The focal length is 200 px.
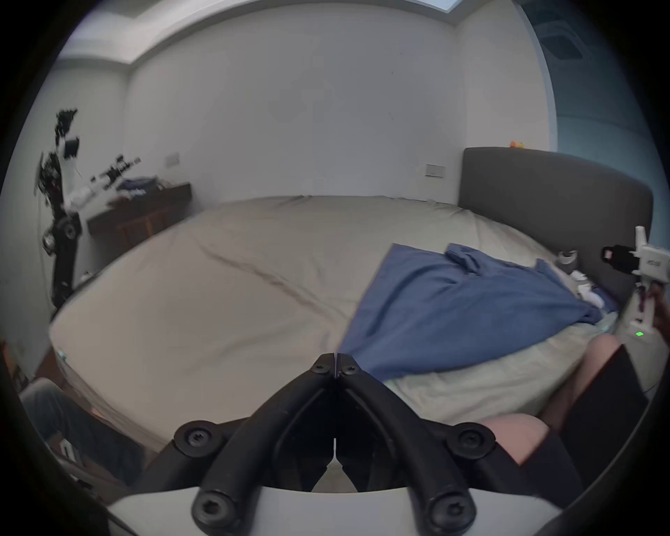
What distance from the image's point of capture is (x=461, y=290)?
1.136ft

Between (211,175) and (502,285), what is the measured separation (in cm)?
181.8

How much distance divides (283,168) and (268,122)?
378 mm

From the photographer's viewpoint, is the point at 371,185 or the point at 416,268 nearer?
the point at 416,268

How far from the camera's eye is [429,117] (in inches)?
44.17

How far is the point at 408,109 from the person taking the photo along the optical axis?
3.618 ft

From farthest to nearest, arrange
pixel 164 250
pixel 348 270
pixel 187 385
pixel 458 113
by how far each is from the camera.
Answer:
pixel 458 113 > pixel 164 250 > pixel 348 270 > pixel 187 385

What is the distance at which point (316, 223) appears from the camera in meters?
0.77

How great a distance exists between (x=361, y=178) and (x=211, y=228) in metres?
1.07

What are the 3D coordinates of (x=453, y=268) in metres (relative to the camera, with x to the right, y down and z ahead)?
(0.295, -0.001, 0.440)

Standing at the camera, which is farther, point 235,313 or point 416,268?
point 416,268

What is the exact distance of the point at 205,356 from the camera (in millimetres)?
225

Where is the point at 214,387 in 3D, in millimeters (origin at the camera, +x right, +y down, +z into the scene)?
(-149, 145, 187)

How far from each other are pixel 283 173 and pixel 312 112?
50.4cm

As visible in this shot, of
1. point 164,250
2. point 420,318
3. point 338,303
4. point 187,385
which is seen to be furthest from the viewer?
point 164,250

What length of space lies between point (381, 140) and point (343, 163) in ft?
1.09

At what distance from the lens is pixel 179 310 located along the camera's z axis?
0.30 meters

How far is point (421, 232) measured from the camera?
69.1 centimetres

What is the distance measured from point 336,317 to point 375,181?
4.365 feet

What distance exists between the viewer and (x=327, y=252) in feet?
1.74

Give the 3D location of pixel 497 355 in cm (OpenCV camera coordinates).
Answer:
(24.0, 12.9, 21.1)

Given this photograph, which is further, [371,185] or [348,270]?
[371,185]

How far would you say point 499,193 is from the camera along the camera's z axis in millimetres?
916
